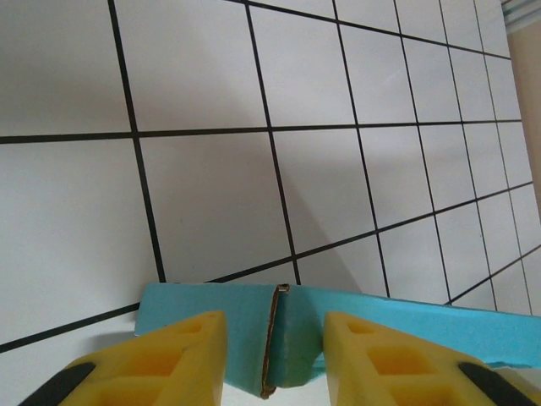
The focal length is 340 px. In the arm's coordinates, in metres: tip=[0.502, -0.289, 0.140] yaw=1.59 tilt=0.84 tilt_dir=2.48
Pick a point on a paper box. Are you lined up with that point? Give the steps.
Paper box: at (296, 325)
Spot straight below the gripper: (274, 326)
Error right in the image ≈ 0.002 m
Error up in the image ≈ 0.001 m
Image right, in the arm's axes = (cos(yaw), sin(yaw)) = (cos(1.59), sin(1.59)) = (-0.019, 1.000)
Image up, in the arm's axes = (-sin(yaw), cos(yaw)) = (-1.000, -0.019)
Move = error right × image right + error up × image up = 0.002 × (-0.019, 1.000) + 0.001 × (-1.000, -0.019) = (-0.001, 0.002) m
New position = tip + move = (0.502, -0.289) + (-0.001, 0.002) = (0.501, -0.287) m
Distance to move = √((-0.001)² + 0.002²) = 0.002 m
Lined up (within 0.02 m)? 0.002 < 0.02, so yes
